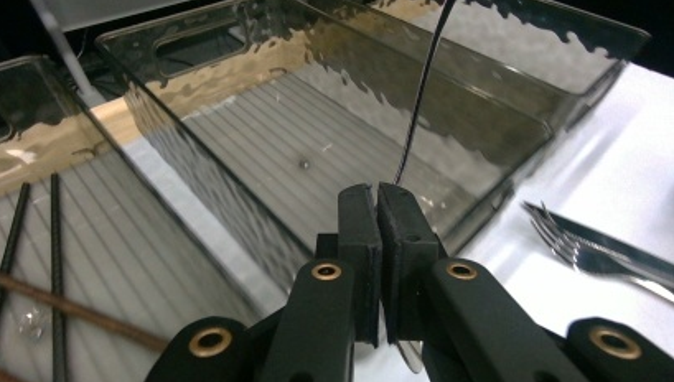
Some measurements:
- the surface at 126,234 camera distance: 225 mm
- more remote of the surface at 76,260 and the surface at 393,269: The surface at 76,260
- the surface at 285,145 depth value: 288 mm
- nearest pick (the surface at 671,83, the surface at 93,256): The surface at 93,256
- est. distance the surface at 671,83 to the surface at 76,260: 559 mm
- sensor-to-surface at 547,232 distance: 240 mm
